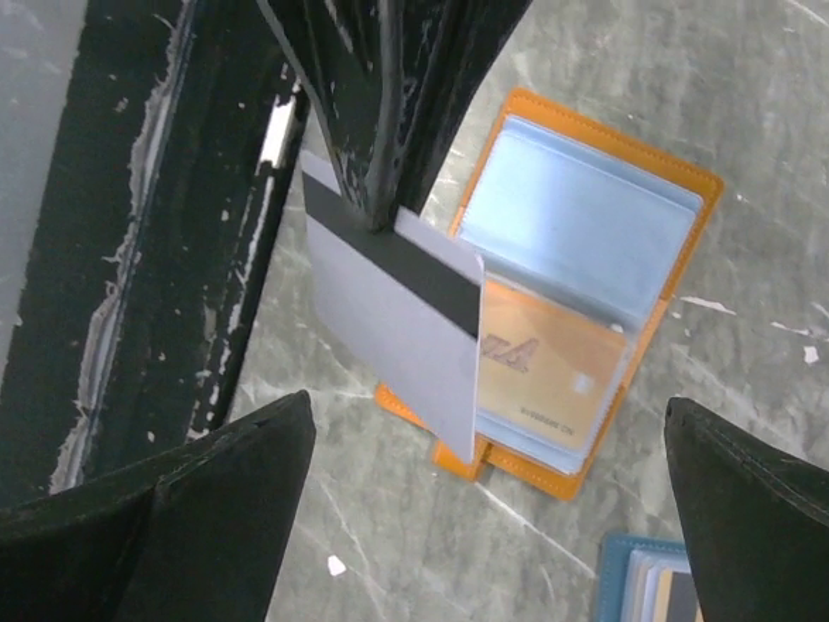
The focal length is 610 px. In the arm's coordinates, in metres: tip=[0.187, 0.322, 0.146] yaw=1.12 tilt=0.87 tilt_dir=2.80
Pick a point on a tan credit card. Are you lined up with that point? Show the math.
Tan credit card: pixel (548, 352)
Going straight down, the gripper lands at: (484, 413)
Gap right in the image: about 0.007 m
Gap up in the image: about 0.011 m
Image right, in the arm's axes = (cos(yaw), sin(yaw)) = (cos(1.12), sin(1.12)) = (0.436, 0.900)
Image up, in the arm's axes = (-sin(yaw), cos(yaw)) = (-0.900, 0.436)
Move = gap right * image right + gap up * image up = 0.007 * (0.436, 0.900) + 0.011 * (-0.900, 0.436) = (-0.007, 0.011) m
Goal = tip + move = (0.187, 0.322) + (-0.007, 0.011) = (0.180, 0.333) m
Length of the move = sqrt((-0.007)^2 + 0.011^2) = 0.013 m
Lined up (within 0.02 m)? 0.013 < 0.02, so yes
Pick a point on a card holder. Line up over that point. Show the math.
Card holder: pixel (586, 208)
Going straight down, the gripper lands at: (484, 413)
Gap right in the image: about 0.024 m
Gap up in the image: about 0.075 m
Image right, in the arm's axes = (cos(yaw), sin(yaw)) = (cos(1.12), sin(1.12)) = (0.436, 0.900)
Image up, in the arm's axes = (-sin(yaw), cos(yaw)) = (-0.900, 0.436)
Move = gap right * image right + gap up * image up = 0.024 * (0.436, 0.900) + 0.075 * (-0.900, 0.436) = (-0.057, 0.054) m
Goal = tip + move = (0.187, 0.322) + (-0.057, 0.054) = (0.130, 0.376) m
Length of the move = sqrt((-0.057)^2 + 0.054^2) = 0.079 m
Already lined up (within 0.02 m)? 0.079 >= 0.02, so no
